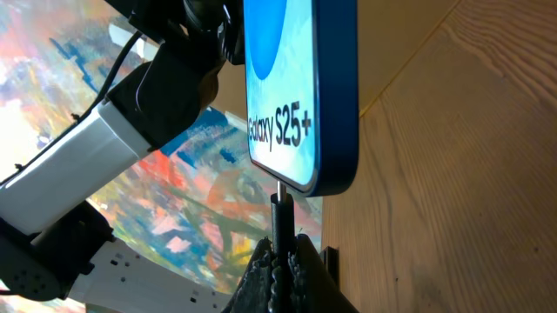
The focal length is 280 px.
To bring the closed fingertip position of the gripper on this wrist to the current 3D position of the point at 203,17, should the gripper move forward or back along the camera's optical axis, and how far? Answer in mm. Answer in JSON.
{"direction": "forward", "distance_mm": 83}

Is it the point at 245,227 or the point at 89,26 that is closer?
the point at 89,26

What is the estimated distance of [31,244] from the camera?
280 millimetres

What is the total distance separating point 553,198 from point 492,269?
8.5 cm

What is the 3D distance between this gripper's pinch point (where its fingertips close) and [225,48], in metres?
0.14

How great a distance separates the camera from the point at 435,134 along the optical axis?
45.1 centimetres

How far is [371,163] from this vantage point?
601mm

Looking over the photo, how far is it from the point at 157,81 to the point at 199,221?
103.1cm

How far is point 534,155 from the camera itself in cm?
28.9

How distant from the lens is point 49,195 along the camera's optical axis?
0.26 m

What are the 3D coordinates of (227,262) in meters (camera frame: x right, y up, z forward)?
(-0.221, -0.493, 1.295)

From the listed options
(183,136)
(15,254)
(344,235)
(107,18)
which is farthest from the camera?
(183,136)

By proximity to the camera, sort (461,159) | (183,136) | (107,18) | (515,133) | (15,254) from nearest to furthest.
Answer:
(15,254) < (515,133) < (461,159) < (107,18) < (183,136)

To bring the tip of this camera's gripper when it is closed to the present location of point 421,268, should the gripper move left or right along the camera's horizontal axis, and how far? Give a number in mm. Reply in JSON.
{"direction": "right", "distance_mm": 182}

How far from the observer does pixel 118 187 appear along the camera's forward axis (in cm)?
112.6

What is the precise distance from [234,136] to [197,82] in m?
0.68

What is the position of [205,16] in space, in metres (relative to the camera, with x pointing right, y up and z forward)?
(-0.043, 0.086, 0.175)

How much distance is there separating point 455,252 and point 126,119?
1.191 feet

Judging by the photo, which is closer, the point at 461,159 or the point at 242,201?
the point at 461,159

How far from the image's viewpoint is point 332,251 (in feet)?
1.79

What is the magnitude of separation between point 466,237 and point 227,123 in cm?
68.8

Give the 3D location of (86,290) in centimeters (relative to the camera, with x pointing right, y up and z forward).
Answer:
(-20.3, -14.6, 30.0)

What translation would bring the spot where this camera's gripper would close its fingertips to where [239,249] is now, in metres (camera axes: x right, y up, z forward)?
(-0.156, -0.379, 1.132)

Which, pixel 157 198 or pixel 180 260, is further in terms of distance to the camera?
pixel 180 260

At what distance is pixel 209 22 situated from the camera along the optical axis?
17.9cm

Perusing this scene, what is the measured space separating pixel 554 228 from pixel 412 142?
27.1 centimetres

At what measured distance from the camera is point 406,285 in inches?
14.09
